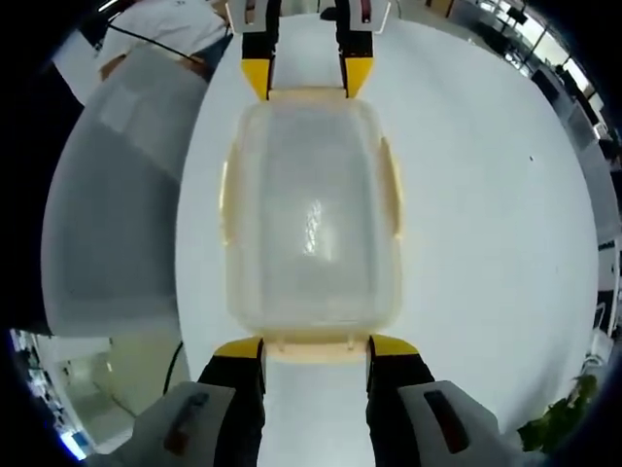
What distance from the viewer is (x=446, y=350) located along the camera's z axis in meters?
0.174

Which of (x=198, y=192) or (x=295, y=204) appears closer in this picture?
(x=295, y=204)

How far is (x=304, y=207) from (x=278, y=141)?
0.075m

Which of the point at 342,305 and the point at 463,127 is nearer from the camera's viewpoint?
the point at 342,305

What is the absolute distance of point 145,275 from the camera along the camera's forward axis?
18.5 centimetres

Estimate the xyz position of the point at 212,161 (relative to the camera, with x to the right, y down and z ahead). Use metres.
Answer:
(-0.130, -0.099, 0.225)

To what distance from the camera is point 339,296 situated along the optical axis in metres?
0.157

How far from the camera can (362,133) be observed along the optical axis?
18.5cm

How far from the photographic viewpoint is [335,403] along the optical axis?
17.4 centimetres

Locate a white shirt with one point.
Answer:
(166, 19)

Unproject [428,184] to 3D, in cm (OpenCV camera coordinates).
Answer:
(12.9, -6.3, 20.2)

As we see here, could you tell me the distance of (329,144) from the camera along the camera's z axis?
180mm

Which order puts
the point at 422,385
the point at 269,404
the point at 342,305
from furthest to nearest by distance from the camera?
1. the point at 269,404
2. the point at 342,305
3. the point at 422,385

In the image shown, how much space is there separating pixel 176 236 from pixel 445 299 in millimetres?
323

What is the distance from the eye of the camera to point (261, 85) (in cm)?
12.4

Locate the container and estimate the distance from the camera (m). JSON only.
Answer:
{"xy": [311, 219], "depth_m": 0.170}

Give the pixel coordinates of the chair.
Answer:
(107,195)

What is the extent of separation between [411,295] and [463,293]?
6.9 cm

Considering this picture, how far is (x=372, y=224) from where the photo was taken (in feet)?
0.554
